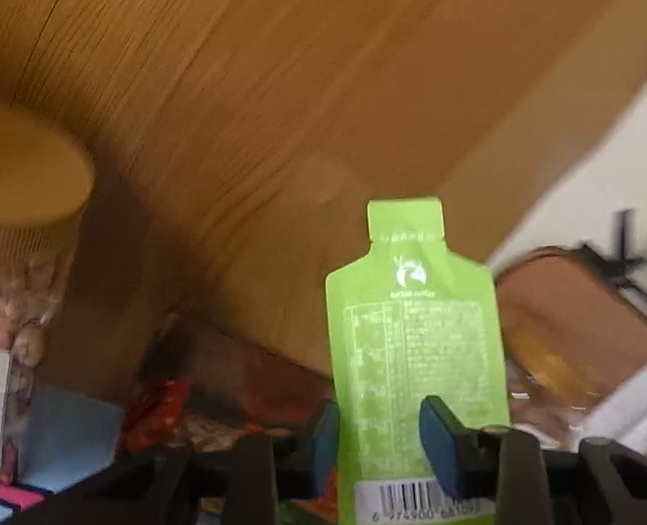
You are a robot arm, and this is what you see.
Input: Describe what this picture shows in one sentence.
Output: A two-fingered gripper is at a flat green pouch with a barcode, above a wooden surface with a yellow-lidded jar on the left and assorted packages around it.
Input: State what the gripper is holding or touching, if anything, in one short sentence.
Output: The gripper has a green pouch between its fingers.
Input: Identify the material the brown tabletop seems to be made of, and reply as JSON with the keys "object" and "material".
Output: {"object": "brown tabletop", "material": "wood"}
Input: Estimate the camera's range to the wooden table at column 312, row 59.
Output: 23.5 centimetres
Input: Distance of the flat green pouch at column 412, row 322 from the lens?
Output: 13.9 centimetres
